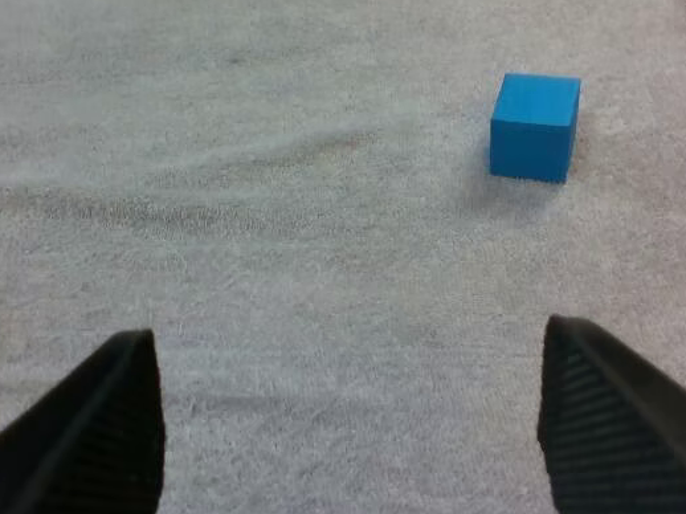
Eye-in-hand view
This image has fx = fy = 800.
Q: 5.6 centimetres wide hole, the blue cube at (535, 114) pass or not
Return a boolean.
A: True
